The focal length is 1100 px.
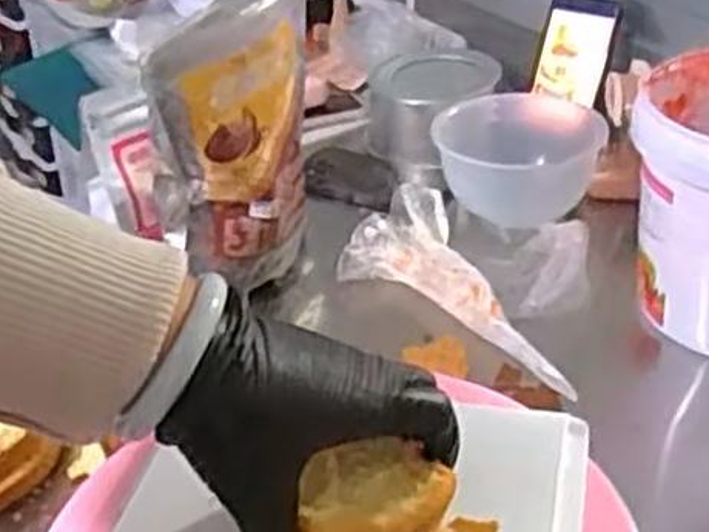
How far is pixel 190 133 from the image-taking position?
2.694ft

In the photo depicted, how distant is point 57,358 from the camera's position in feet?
1.494

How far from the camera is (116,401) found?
46.1cm

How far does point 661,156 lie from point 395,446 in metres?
0.367

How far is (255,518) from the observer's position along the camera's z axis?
1.544ft

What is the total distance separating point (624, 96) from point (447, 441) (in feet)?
1.943

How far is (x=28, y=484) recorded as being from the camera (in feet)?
2.489

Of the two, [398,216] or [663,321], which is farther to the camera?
[398,216]

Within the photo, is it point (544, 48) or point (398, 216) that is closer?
point (398, 216)

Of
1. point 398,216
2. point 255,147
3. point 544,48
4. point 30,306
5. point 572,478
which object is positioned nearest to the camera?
point 30,306

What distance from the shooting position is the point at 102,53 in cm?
149.9

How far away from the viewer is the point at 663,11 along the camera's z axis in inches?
40.73

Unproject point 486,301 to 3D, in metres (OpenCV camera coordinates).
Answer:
(0.104, 0.028, 0.867)

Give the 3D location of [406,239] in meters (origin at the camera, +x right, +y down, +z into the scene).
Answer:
(0.045, -0.023, 0.948)

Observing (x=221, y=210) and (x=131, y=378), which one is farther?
(x=221, y=210)

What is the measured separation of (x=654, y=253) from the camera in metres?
0.839

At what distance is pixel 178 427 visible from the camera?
0.460 metres

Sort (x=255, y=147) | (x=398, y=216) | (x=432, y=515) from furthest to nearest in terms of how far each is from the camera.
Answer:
(x=398, y=216)
(x=255, y=147)
(x=432, y=515)

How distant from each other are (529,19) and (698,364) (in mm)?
506

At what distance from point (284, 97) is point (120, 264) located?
17.20 inches

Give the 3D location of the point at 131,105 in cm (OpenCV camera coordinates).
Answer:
(-17.5, -12.7, 88.0)

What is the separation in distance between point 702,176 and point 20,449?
497 mm

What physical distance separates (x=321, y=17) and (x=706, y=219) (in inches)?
26.27
